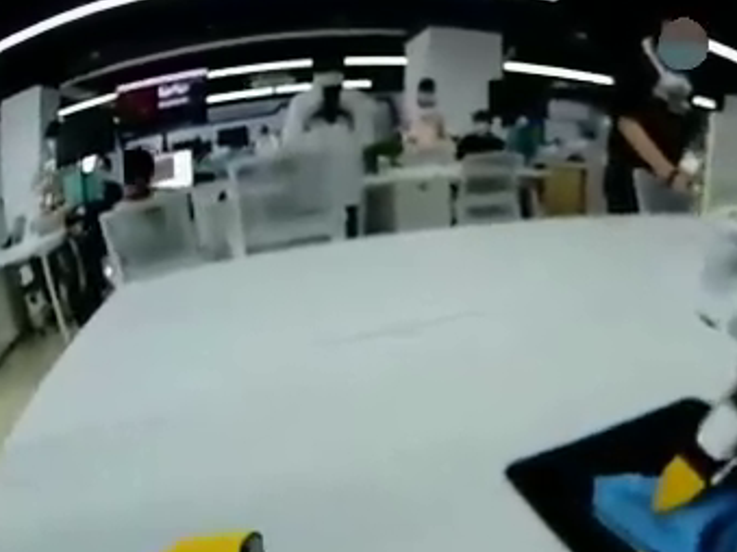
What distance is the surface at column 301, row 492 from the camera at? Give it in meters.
0.345m
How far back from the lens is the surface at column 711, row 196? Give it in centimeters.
98.6cm
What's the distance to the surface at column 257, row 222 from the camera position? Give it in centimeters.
206.0cm
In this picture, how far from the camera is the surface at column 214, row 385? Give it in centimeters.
54.2cm
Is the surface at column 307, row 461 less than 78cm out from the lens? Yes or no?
Yes
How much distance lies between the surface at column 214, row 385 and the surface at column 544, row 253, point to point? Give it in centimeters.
75.0cm
